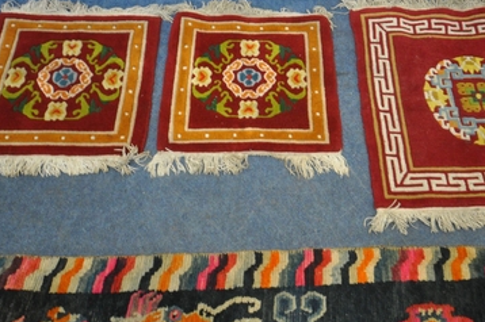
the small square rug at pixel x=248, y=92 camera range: 2.3 m.
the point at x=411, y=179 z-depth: 2.2 m.
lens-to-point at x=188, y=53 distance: 2.4 m.
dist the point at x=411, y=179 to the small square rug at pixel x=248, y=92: 0.5 m.
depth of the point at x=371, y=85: 2.3 m.
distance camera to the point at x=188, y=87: 2.3 m.
